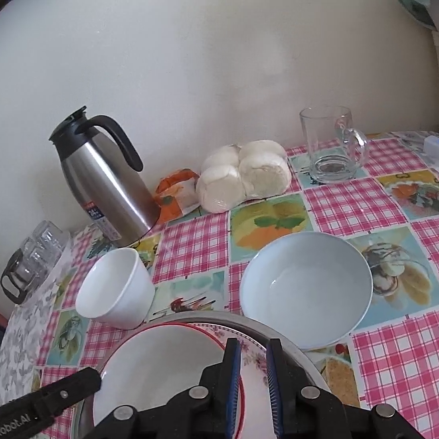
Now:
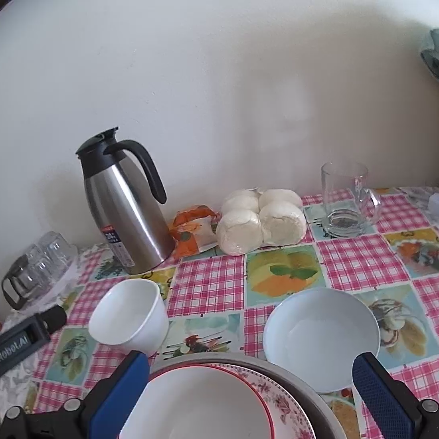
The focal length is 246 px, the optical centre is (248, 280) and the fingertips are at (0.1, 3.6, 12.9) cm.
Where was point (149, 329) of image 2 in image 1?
[130, 297]
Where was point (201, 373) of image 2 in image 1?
[172, 333]
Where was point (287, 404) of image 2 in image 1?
[267, 363]
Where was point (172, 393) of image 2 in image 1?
[148, 357]
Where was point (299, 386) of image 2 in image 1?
[281, 342]
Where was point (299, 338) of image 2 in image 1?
[284, 289]
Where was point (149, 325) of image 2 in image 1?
[130, 292]
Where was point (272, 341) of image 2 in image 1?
[251, 294]
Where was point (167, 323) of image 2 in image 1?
[152, 290]
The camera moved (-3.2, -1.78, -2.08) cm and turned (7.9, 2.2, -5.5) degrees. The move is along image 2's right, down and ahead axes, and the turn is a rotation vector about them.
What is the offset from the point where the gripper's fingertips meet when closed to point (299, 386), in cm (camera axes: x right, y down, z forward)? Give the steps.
Match in image 1: (281, 342)
Lens distortion: too large to triangulate
Depth by eye ≈ 18.8 cm
Right of the camera ≈ 4.3 cm
Down from the camera ≈ 8.8 cm
From the fingertips = (right, down, depth) - fingertips = (4.3, 8.8, 18.8) - (0.1, 3.6, 12.9) = (4.2, 5.2, 5.9) cm
Between the fingers? no
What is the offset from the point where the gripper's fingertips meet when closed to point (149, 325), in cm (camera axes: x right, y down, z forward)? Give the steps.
Match in image 1: (130, 292)
Lens distortion: too large to triangulate
Depth by eye ≈ 27.7 cm
Right of the camera ≈ -12.0 cm
Down from the camera ≈ 5.4 cm
From the fingertips = (right, down, depth) - fingertips = (-12.0, 5.4, 27.7) - (0.1, 3.6, 12.9) = (-12.1, 1.8, 14.8) cm
Between the fingers? no
